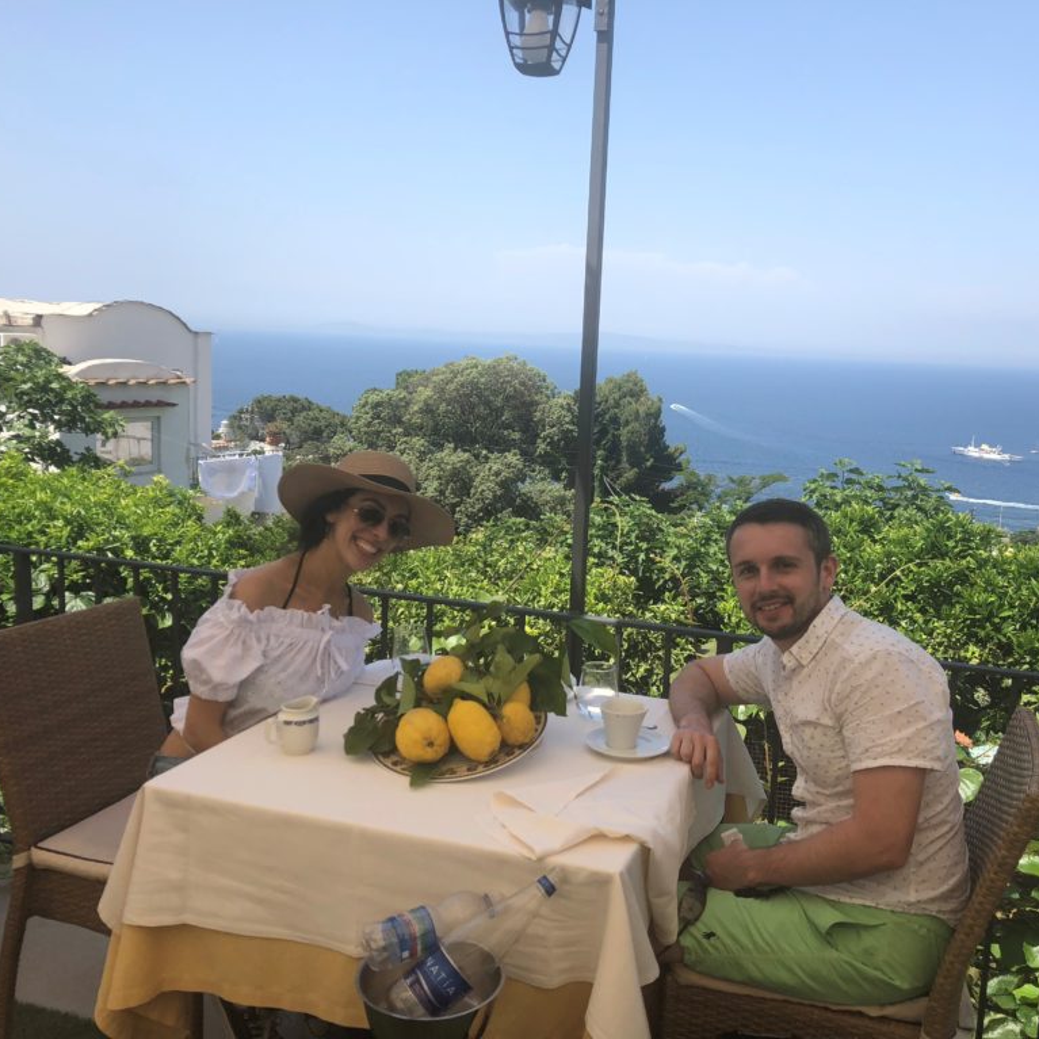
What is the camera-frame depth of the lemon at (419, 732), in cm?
179.8
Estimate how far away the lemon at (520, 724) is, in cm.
190.3
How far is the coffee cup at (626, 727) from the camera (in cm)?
201.4
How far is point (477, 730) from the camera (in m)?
1.817
